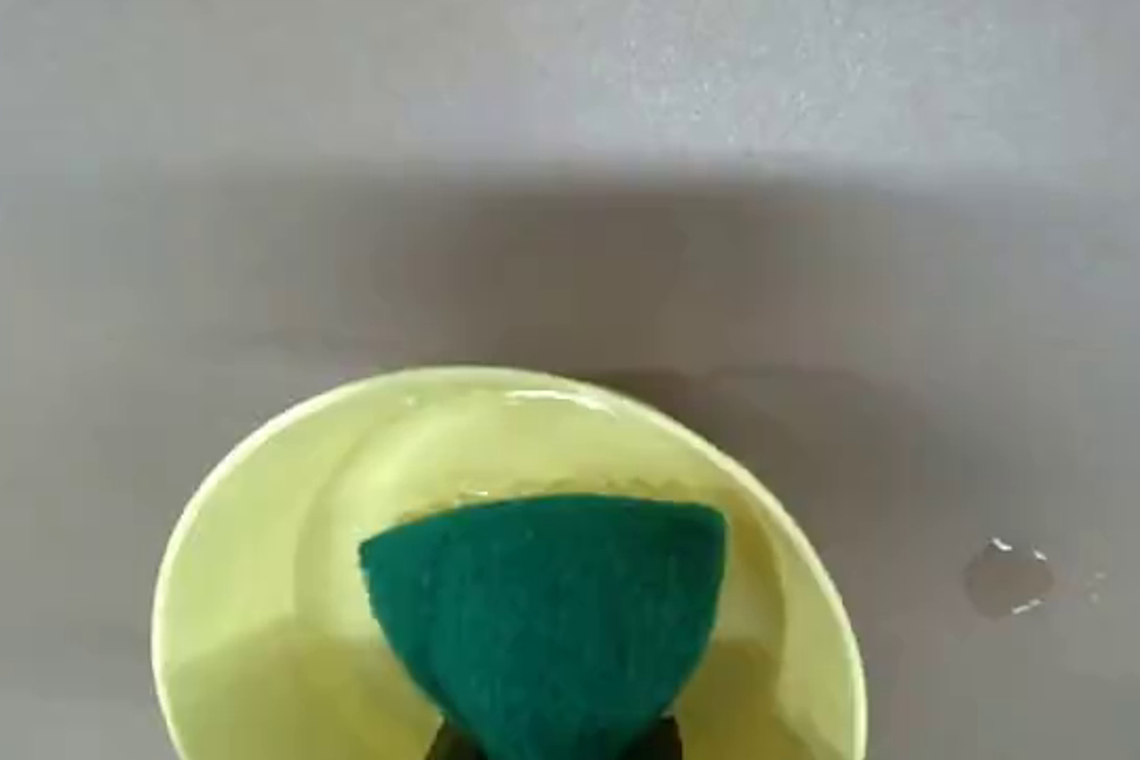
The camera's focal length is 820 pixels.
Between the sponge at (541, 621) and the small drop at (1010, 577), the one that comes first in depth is the sponge.
